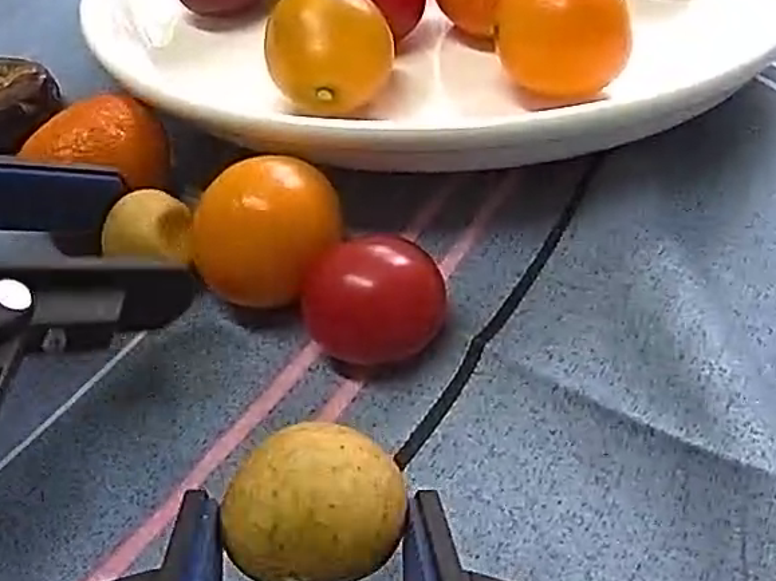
Operator: Lowering the maximum range of a depth filter until one of the yellow-green fruit at pixel (311, 510) or the red tomato at pixel (371, 293) is dropped, which goes first?
A) the yellow-green fruit
B) the red tomato
Robot: B
Operator: When painting this scene from back to front, would the red tomato at pixel (371, 293) be painted after the yellow-green fruit at pixel (311, 510)?
A) yes
B) no
Robot: B
Operator: To centre the white plate at pixel (684, 34) in the next shot, should the wrist yaw left or right?
A) left
B) right
Robot: B
Operator: Should someone behind the camera, looking the same way, grab the white plate at pixel (684, 34) with their right or left hand if they want to reach across their body?
A) left
B) right
Robot: A
